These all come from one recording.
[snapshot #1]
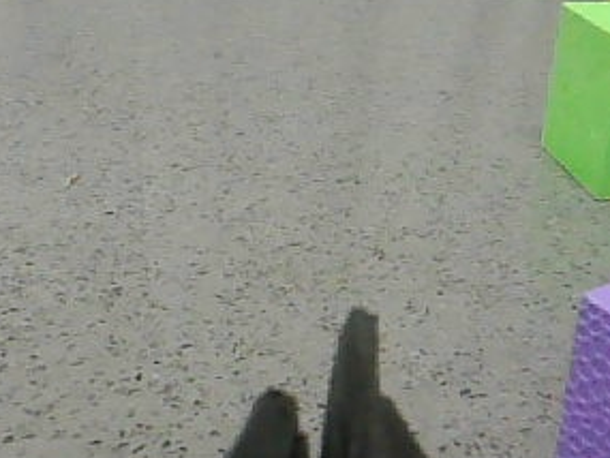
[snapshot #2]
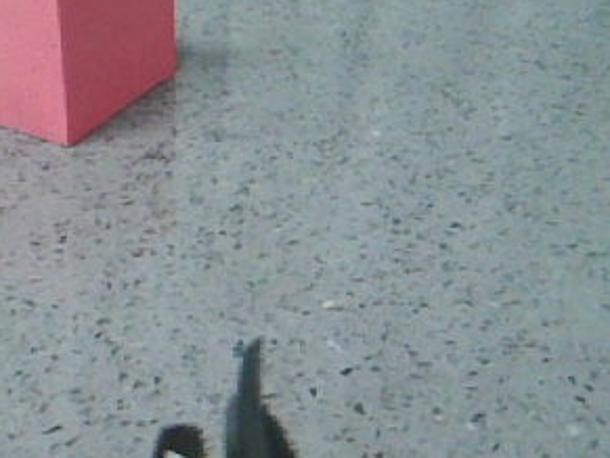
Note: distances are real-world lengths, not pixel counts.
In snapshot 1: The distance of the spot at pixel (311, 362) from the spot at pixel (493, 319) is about 6.0cm.
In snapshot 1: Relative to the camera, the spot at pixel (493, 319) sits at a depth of 31.0cm.
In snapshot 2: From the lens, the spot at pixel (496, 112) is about 32.8cm away.
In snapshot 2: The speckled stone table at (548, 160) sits 30.4cm from the camera.
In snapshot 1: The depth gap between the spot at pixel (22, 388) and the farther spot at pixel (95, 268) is 6.0cm.
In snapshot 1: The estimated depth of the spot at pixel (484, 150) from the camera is 43.7cm.
